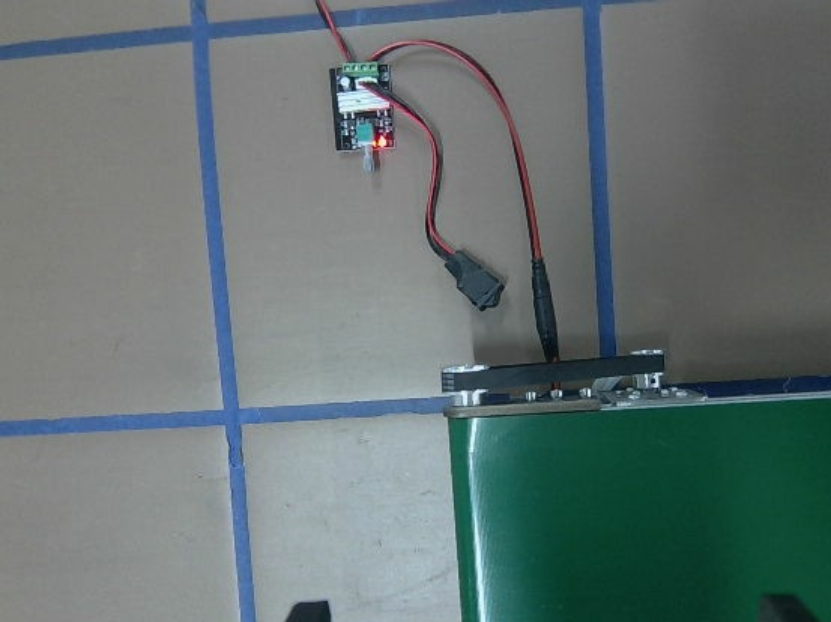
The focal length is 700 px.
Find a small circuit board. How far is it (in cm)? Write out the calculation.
Pixel: (362, 113)
Endpoints: (359, 62), (365, 150)
Span in pixels = √((365 − 359)² + (150 − 62)²) = 88 px
True span ≈ 5.1 cm
Depth = focal length × true span / span in pixels = 700 × 5.1 / 88 = 40.6 cm
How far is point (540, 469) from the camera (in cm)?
35.9
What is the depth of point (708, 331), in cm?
42.1
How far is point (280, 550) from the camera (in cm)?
44.2
